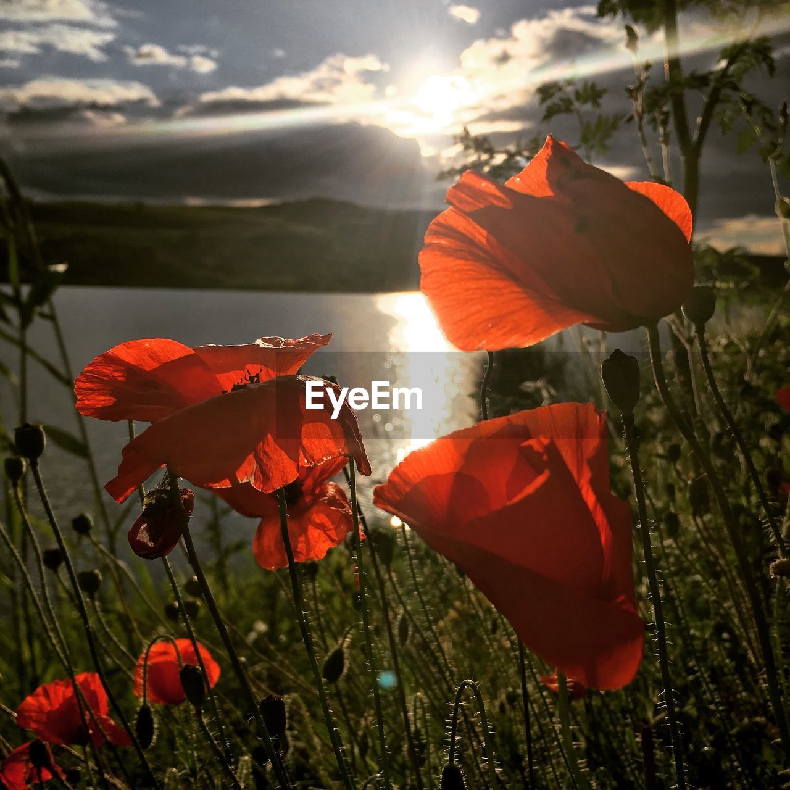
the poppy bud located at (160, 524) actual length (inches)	0.8
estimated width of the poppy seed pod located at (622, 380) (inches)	0.3
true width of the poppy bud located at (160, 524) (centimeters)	1.1
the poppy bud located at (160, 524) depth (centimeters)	29.8
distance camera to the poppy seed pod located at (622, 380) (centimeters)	26.6
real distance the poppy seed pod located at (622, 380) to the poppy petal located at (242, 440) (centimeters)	8.8
